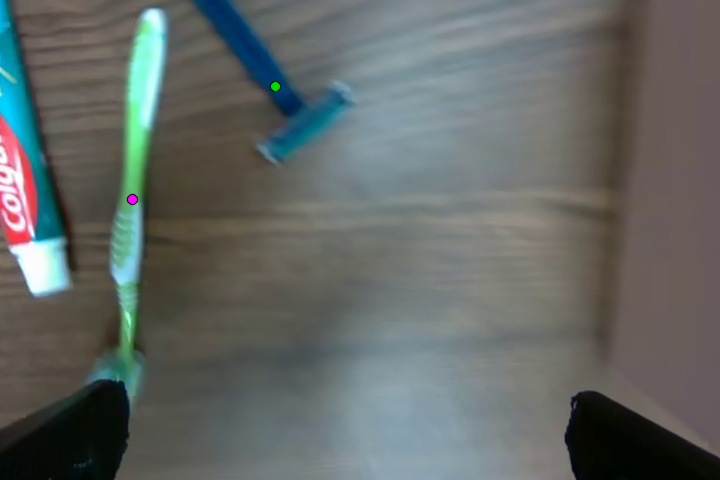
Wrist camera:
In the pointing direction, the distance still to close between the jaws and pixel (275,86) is 139mm.
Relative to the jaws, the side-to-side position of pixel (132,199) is 93mm left.
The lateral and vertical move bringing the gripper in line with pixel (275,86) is 30mm left and 45mm up.
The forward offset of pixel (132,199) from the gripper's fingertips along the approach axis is 120mm.
